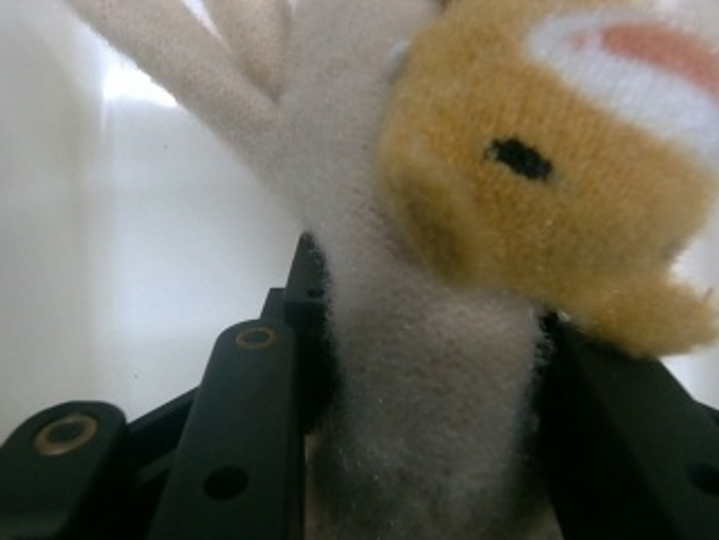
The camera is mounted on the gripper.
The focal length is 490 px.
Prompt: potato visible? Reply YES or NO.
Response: NO

Prompt: Is there a plush toy in this image? Reply YES or NO.
Response: YES

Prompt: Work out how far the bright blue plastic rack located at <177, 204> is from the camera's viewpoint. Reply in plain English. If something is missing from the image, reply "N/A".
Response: N/A

